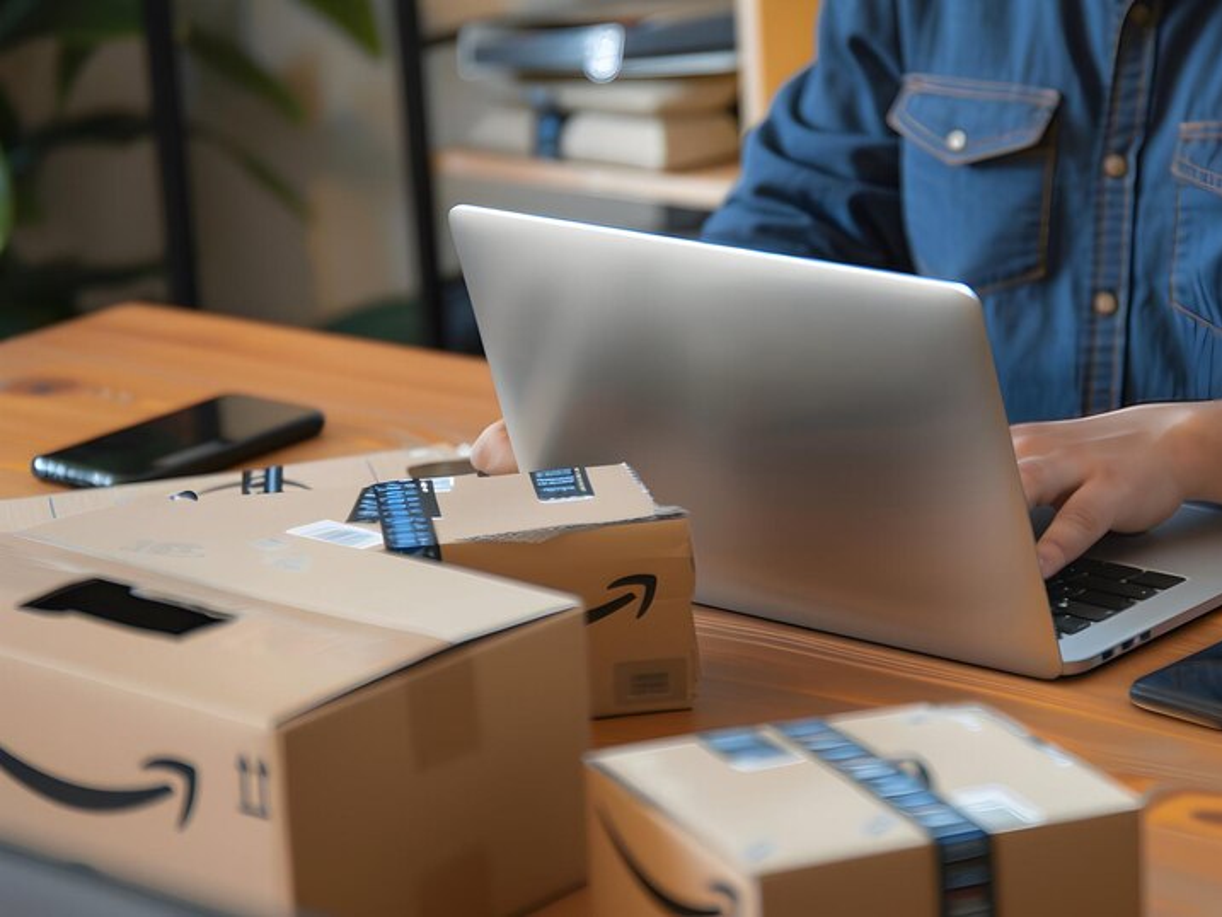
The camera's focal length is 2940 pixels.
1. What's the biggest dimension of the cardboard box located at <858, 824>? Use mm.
178 millimeters.
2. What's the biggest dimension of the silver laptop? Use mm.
341 millimeters.
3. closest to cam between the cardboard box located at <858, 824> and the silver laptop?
The cardboard box.
